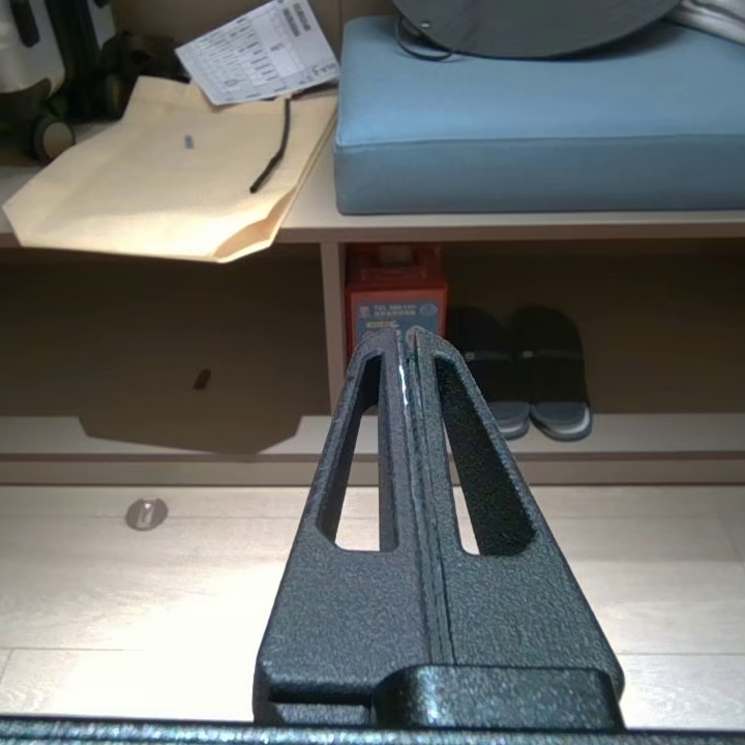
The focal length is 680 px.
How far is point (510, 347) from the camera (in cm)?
104.6
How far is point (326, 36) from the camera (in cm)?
103.7
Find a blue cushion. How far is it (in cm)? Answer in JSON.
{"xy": [677, 122], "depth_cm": 67.3}
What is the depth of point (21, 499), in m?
0.983
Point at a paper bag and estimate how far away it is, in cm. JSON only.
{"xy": [143, 195], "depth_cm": 74.2}
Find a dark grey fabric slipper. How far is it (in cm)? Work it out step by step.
Pixel: (547, 339)
Edge pixels: (525, 379), (584, 366)
Apparent size = √((584 - 525)² + (379 - 366)²) = 60 px
Actual size ≈ 9.4 cm
Depth = focal length × actual size / apparent size = 680 × 9.4 / 60 = 106.5 cm
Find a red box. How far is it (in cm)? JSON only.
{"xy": [396, 293], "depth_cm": 89.8}
